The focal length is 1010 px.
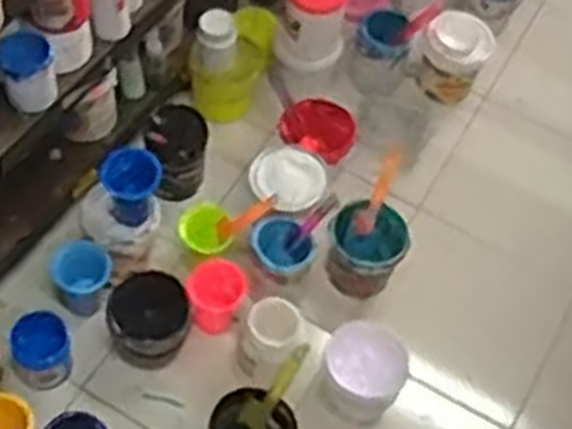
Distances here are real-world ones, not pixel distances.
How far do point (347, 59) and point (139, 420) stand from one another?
0.754m

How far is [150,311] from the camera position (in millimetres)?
1468

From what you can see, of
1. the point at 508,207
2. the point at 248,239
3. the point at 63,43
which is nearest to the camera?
the point at 63,43

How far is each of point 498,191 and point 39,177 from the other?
0.777 metres

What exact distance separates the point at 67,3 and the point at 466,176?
0.781 m

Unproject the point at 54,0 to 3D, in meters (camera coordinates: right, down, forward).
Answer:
(-0.305, -0.281, 1.302)

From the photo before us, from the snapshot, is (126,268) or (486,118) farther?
(486,118)

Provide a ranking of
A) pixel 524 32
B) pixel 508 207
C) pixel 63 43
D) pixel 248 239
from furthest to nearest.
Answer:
pixel 524 32 > pixel 508 207 > pixel 248 239 > pixel 63 43

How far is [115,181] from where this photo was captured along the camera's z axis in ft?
4.880

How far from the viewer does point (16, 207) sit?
60.76 inches

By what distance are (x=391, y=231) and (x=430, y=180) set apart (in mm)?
213

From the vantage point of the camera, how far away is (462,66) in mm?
1745

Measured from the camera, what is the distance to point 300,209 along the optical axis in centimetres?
154.2

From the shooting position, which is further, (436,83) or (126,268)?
(436,83)

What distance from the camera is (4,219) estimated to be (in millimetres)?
1534

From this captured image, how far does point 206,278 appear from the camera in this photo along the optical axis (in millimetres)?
1525

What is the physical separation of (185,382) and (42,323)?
8.99 inches

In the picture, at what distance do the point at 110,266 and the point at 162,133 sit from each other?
24.1cm

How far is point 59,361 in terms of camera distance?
1.463m

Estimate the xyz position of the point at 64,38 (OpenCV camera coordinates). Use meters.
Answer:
(-0.309, -0.247, 1.387)

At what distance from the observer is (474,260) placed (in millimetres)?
1706

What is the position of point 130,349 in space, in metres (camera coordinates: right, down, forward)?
(-0.227, 0.197, 1.461)
